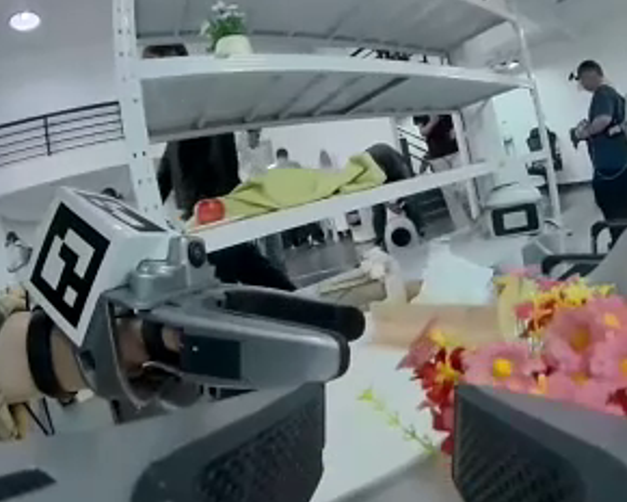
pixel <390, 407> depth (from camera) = 394 mm
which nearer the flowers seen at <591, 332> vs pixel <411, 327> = the flowers seen at <591, 332>
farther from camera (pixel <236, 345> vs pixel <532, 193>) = pixel <532, 193>
